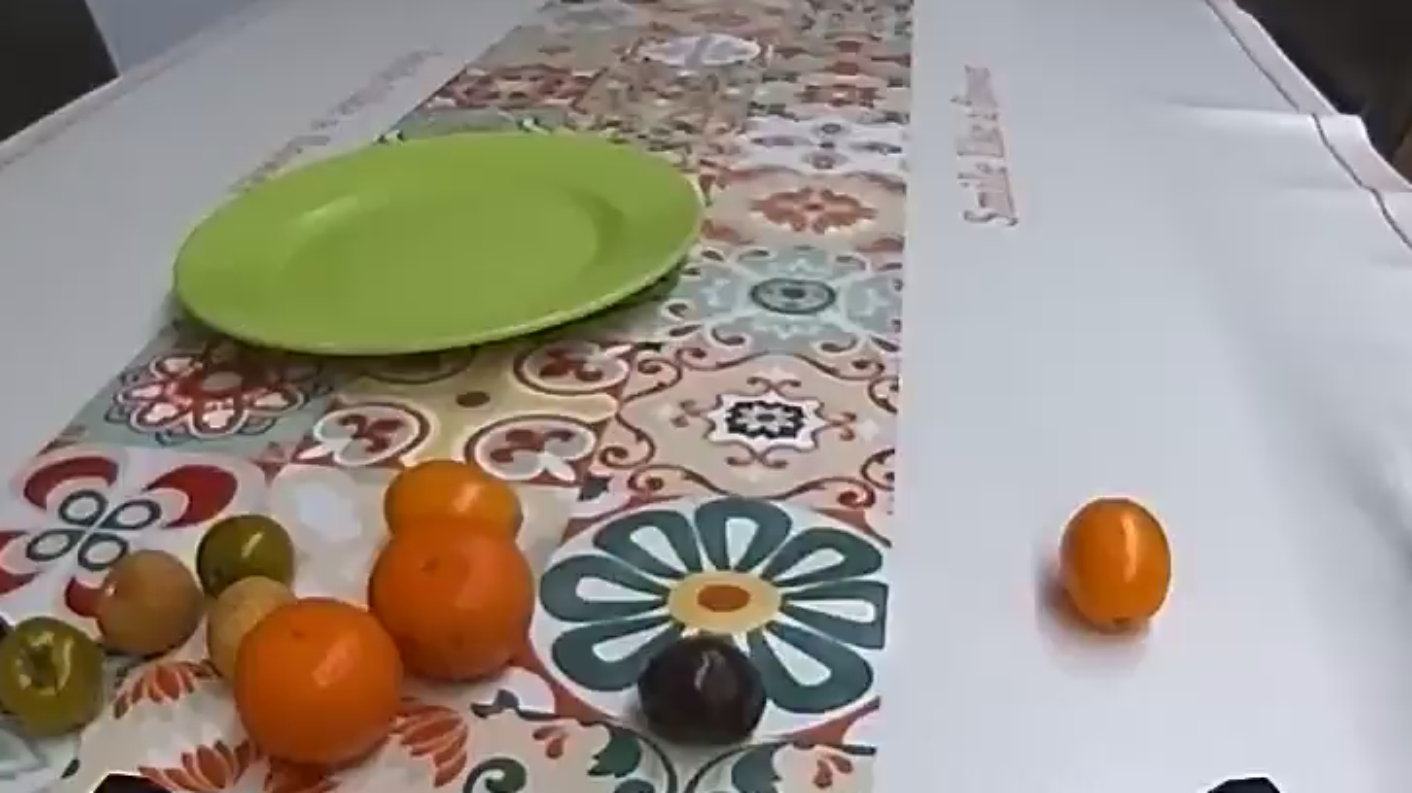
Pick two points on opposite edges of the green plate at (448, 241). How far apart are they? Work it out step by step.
Physical size ≈ 21.6 cm
Opposite edges: (173, 278), (700, 208)
Apparent size = sqrt((700 - 173)^2 + (278 - 208)^2) = 532 px
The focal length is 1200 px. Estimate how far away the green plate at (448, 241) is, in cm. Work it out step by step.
Depth = focal length * physical size / apparent size = 1200 * 21.6 / 532 = 48.7 cm
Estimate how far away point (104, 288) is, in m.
0.49
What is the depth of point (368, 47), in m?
0.82
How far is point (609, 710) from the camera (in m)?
0.28
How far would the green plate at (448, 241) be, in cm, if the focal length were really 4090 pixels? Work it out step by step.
Depth = focal length * physical size / apparent size = 4090 * 21.6 / 532 = 166.1 cm
